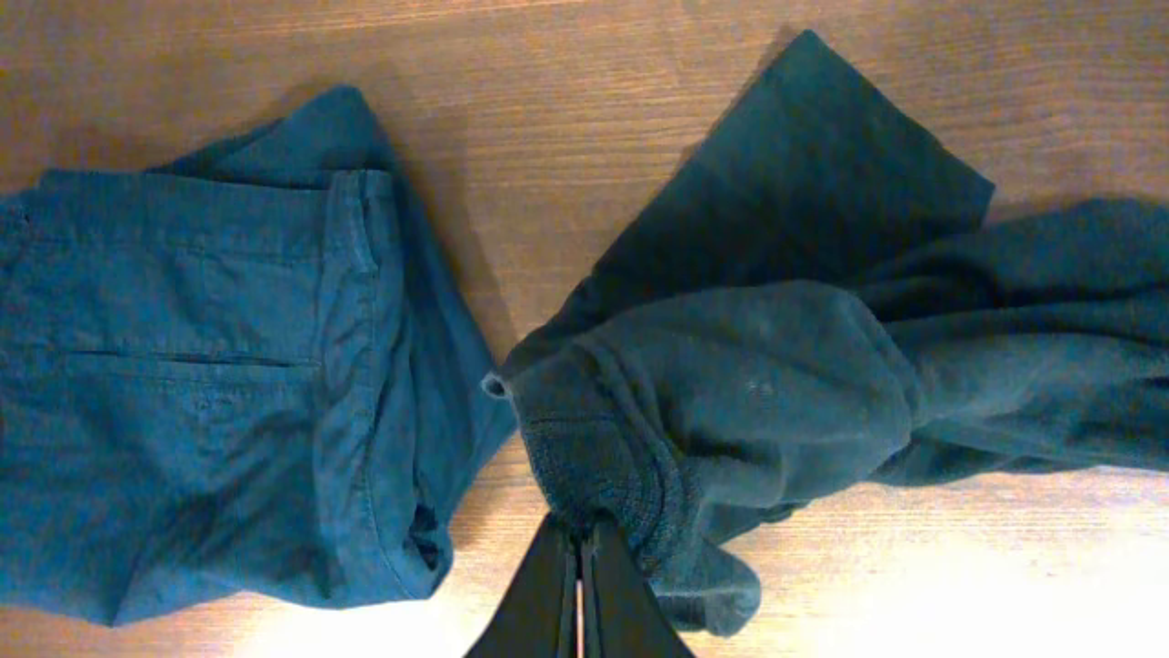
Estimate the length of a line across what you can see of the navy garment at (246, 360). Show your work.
True size ≈ 24.1 cm
Endpoints: (230, 140), (263, 592)
Size in pixels = √((263 - 230)² + (592 - 140)²) = 453 px
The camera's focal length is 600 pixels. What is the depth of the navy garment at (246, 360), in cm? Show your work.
Depth = focal length × true size / size in pixels = 600 × 24.1 / 453 = 31.9 cm
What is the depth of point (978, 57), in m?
0.303
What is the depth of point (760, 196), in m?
0.309
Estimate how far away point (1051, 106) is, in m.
0.298
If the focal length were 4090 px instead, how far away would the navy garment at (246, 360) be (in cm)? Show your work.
Depth = focal length × true size / size in pixels = 4090 × 24.1 / 453 = 217.6 cm
